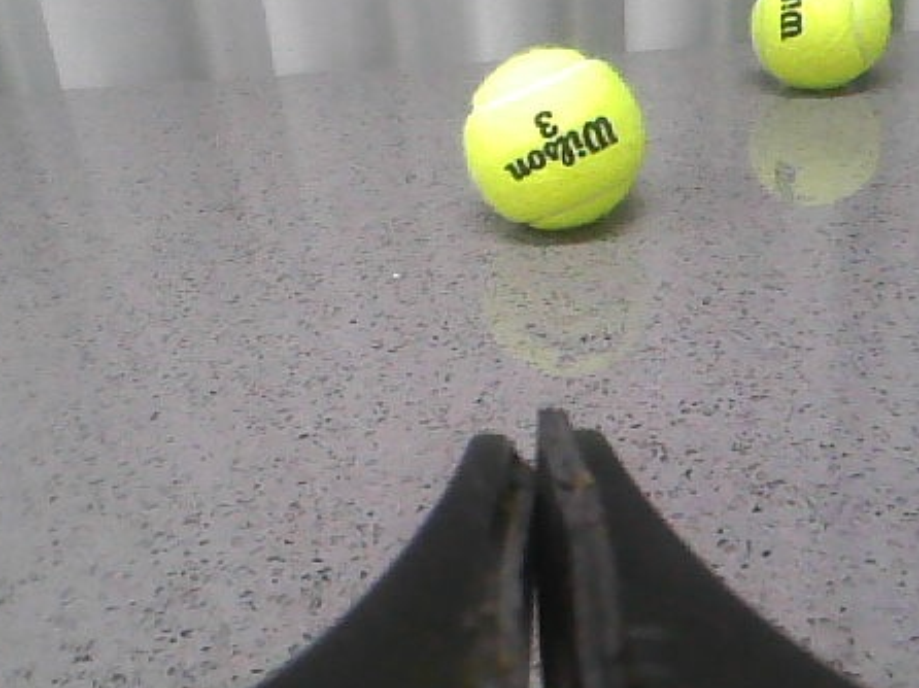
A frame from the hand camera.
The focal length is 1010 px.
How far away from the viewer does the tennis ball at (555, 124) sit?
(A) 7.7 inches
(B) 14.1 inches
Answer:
B
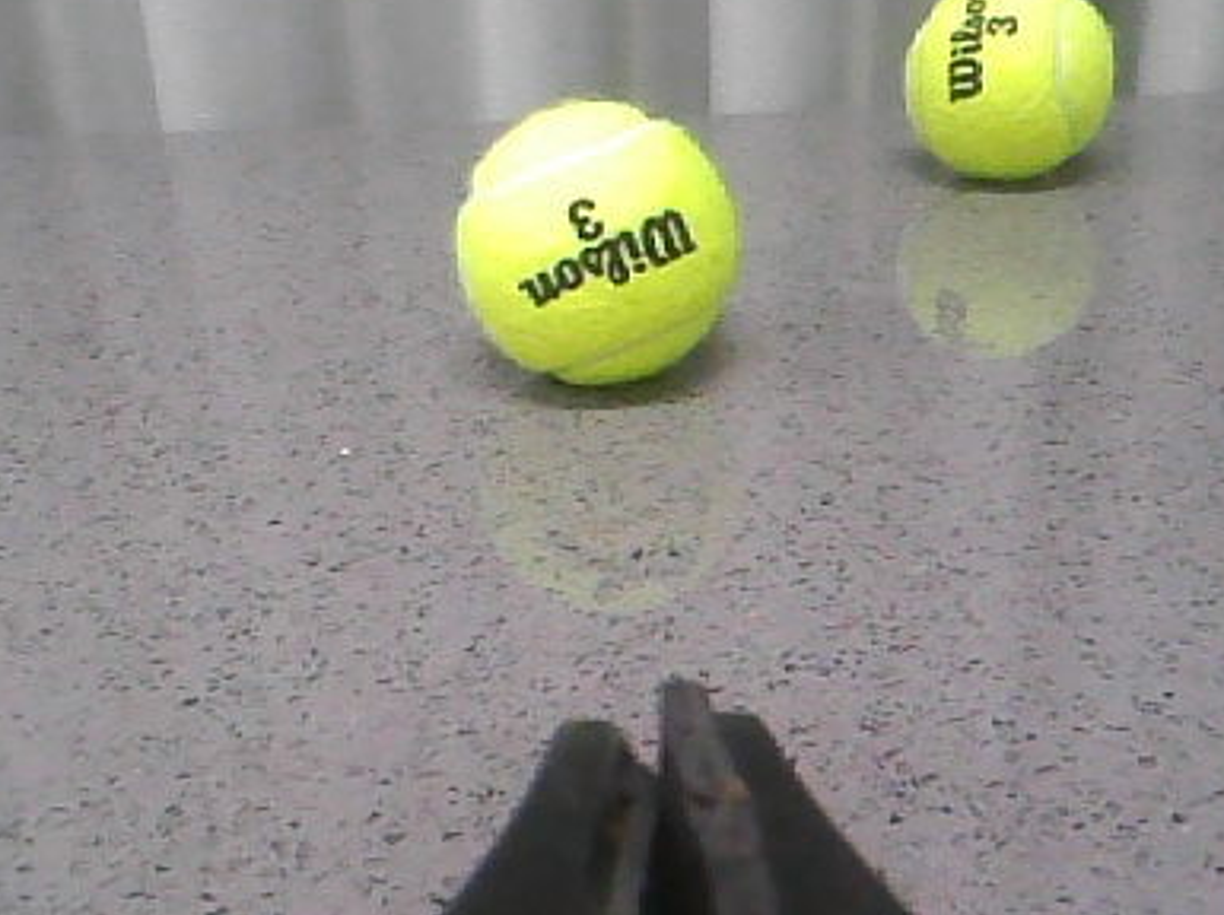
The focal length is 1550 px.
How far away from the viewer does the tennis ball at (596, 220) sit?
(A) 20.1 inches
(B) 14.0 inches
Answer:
B
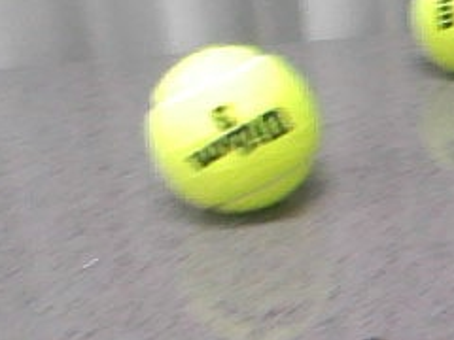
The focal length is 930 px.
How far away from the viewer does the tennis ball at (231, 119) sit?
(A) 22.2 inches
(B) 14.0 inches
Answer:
B
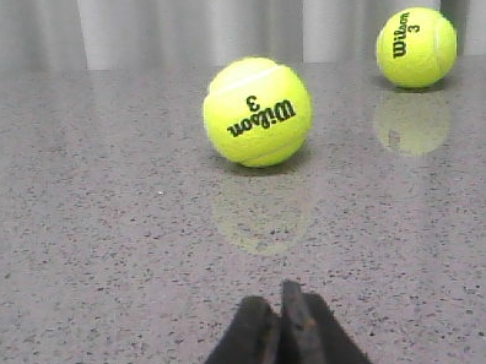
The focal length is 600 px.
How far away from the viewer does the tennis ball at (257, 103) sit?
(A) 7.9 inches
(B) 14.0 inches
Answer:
B
